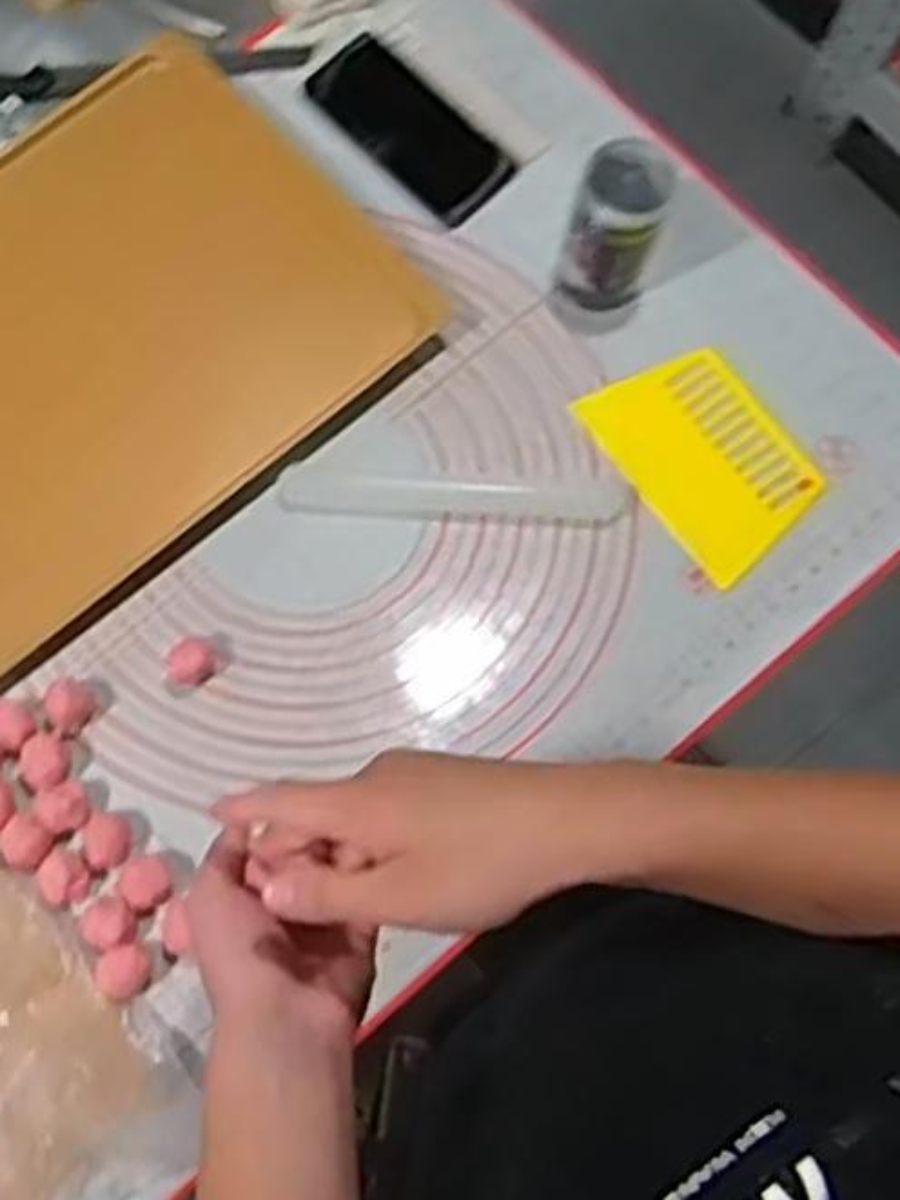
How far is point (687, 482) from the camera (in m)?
0.849
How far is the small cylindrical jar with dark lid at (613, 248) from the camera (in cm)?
84.1
